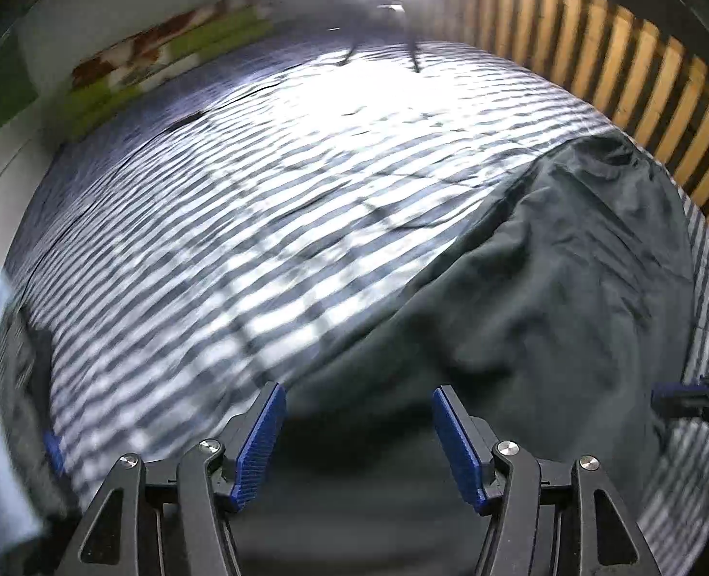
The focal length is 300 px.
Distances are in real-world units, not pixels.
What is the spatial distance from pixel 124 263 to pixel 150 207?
80mm

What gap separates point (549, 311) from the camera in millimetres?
180

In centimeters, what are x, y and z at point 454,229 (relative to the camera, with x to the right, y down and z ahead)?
(7.8, -4.7, 22.3)

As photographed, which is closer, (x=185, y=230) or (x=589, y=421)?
(x=589, y=421)

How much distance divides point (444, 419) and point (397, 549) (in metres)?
0.104

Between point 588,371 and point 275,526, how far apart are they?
9.13 inches

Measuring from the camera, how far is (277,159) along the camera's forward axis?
0.290 metres

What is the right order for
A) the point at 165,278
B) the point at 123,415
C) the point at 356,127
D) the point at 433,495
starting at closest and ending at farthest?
the point at 433,495, the point at 123,415, the point at 165,278, the point at 356,127

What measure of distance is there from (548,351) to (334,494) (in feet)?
0.542

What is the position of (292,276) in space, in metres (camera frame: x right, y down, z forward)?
(-0.045, -0.008, 0.213)

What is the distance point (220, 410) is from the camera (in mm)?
170

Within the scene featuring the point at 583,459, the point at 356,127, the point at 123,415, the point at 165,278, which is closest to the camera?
the point at 583,459

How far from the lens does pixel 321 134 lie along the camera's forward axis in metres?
0.306

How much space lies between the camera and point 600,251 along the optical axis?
201mm

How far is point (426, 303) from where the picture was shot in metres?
0.176

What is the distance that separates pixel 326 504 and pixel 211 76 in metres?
0.911

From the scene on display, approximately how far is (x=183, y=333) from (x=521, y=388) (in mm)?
243

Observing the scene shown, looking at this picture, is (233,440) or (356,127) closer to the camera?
(233,440)

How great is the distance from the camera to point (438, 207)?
0.235m

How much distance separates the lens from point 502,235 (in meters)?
0.211

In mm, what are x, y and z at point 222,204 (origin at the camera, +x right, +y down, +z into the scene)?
(-130, -84, 265)

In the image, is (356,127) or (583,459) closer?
(583,459)

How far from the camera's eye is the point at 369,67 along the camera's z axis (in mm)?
424
